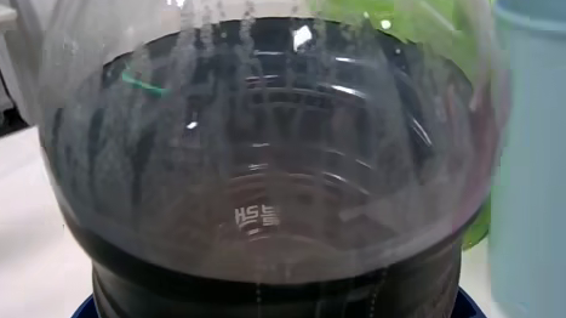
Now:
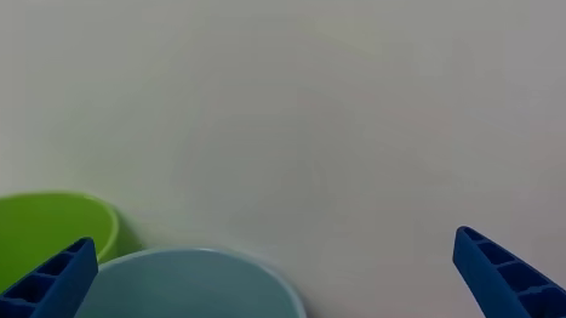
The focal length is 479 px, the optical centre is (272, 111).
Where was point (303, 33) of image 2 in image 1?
out of view
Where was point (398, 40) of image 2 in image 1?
out of view
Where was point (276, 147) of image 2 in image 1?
out of view
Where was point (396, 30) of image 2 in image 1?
out of view
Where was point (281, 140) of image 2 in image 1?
out of view
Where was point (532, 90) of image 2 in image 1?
out of view
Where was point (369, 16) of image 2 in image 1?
out of view
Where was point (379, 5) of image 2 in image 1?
out of view
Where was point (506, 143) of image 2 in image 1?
out of view
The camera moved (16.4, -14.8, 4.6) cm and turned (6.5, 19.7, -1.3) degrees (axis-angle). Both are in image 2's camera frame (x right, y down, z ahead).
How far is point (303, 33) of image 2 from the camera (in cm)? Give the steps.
In image 1: out of view, so can't triangulate
Estimated depth ≈ 28.4 cm
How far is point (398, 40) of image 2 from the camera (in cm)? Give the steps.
In image 1: out of view, so can't triangulate
Estimated depth ≈ 25.7 cm
